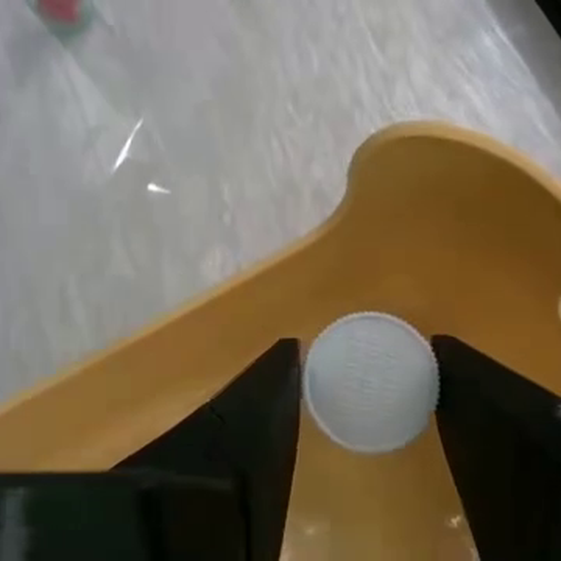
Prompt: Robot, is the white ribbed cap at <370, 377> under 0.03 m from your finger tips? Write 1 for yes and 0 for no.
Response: 1

